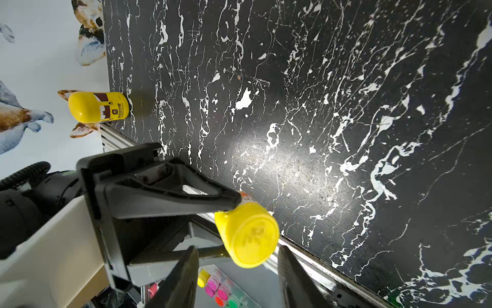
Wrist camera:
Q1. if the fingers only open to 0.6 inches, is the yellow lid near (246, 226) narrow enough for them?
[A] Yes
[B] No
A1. [B] No

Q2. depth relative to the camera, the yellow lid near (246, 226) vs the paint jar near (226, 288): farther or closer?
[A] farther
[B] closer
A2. [B] closer

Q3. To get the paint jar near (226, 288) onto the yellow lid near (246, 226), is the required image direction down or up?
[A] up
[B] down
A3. [A] up

